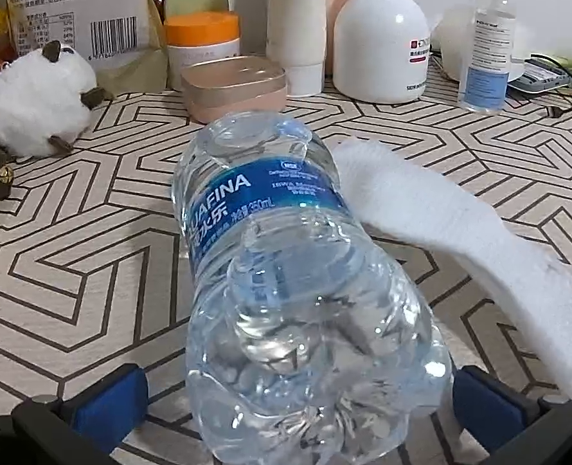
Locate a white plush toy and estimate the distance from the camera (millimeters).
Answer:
(38, 103), 267 millimeters

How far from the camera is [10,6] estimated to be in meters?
0.328

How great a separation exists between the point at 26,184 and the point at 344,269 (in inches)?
9.41

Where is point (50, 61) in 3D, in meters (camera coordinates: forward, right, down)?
(0.272, -0.153, -0.113)

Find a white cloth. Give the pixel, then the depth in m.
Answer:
[482, 247], 0.191 m

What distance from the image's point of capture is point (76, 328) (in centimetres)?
17.4

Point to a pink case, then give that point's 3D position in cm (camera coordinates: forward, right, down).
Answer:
(235, 84), at (31.2, -3.4, -10.0)

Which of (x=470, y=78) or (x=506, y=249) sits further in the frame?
(x=470, y=78)

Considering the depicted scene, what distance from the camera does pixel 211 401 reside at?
102mm

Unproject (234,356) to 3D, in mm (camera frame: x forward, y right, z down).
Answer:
(102, -11, 27)

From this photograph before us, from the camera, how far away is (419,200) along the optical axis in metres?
0.216

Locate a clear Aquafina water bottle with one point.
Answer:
(282,274)

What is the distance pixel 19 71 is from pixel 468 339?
298 millimetres

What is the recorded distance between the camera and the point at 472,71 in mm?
330

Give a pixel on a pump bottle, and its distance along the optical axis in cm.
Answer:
(379, 35), 32.1 cm

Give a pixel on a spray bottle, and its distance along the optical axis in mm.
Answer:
(489,35), 308 mm

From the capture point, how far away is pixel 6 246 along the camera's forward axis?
0.707 feet

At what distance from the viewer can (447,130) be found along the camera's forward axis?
31.6 cm

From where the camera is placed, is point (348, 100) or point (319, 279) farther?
point (348, 100)

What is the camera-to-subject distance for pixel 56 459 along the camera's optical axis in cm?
6.8

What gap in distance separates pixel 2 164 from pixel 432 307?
25.9 centimetres

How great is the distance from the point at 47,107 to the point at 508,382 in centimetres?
29.0

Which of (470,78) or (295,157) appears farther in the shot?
(470,78)
